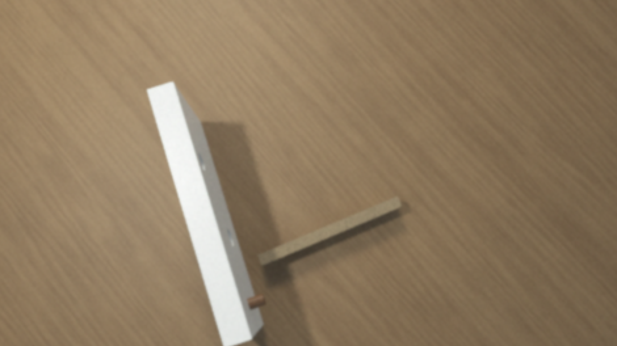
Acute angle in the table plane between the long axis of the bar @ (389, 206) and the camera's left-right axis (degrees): 23°
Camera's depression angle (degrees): 79°
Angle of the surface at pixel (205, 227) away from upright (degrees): 90°
